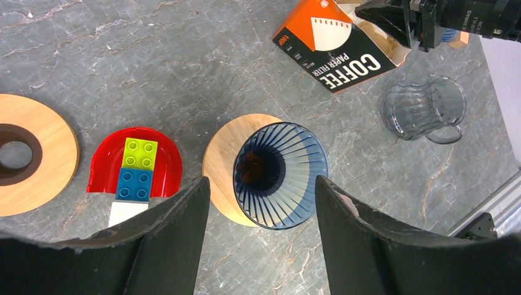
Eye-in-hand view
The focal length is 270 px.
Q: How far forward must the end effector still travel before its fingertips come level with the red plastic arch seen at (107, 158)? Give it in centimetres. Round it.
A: 10
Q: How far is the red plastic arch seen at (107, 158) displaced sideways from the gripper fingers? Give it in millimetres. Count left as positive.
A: 171
